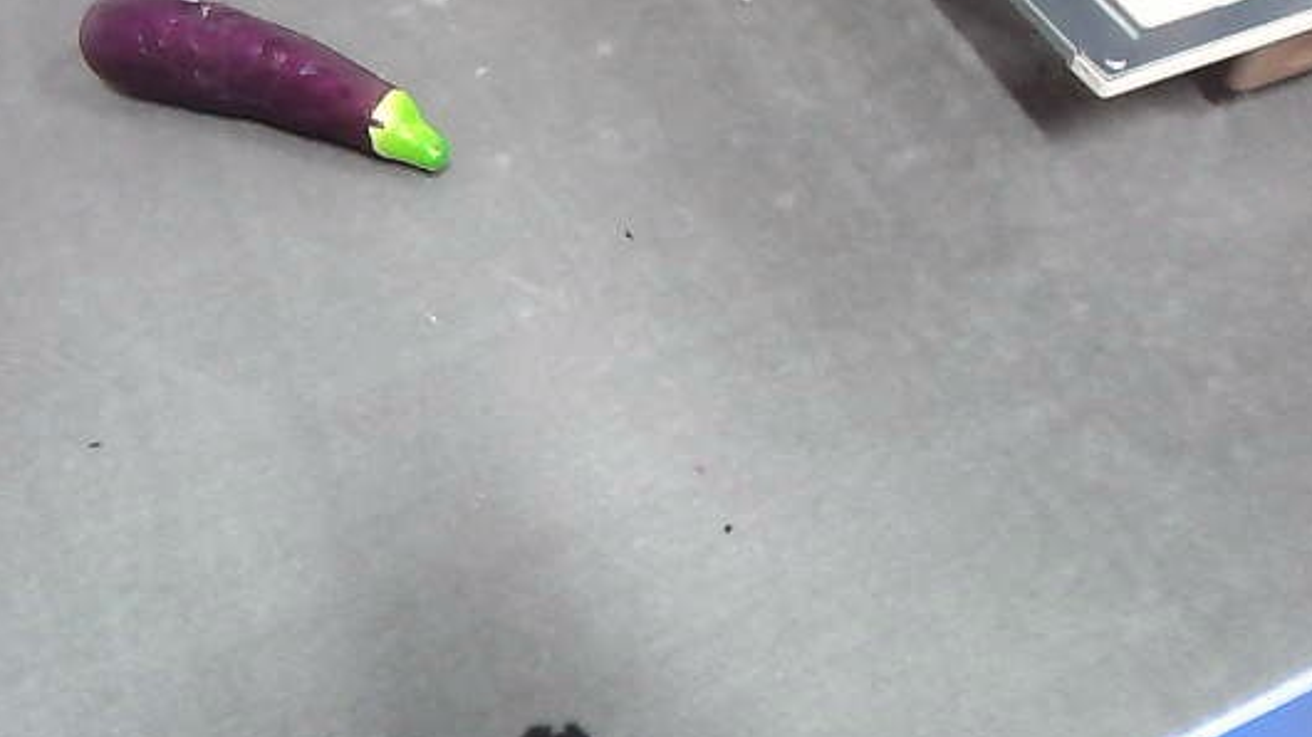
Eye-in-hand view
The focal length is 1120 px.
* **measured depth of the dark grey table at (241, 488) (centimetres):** 40
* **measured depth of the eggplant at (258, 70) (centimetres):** 45
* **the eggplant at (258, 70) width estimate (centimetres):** 4
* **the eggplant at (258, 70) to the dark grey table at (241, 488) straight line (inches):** 7
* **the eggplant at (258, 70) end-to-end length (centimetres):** 15
